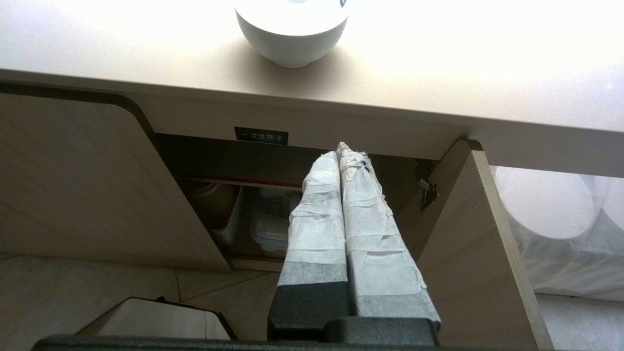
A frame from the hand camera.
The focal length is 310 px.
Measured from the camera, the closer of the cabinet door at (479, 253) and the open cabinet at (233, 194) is the cabinet door.
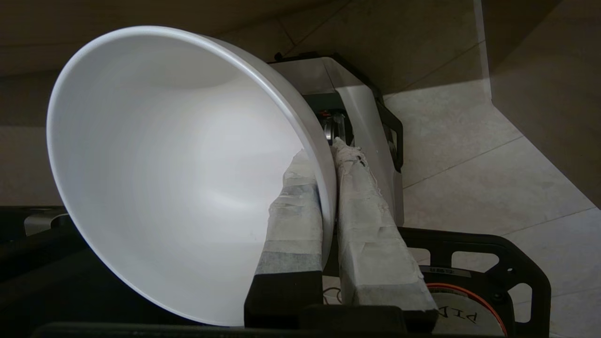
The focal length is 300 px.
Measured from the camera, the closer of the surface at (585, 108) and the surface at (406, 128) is the surface at (585, 108).
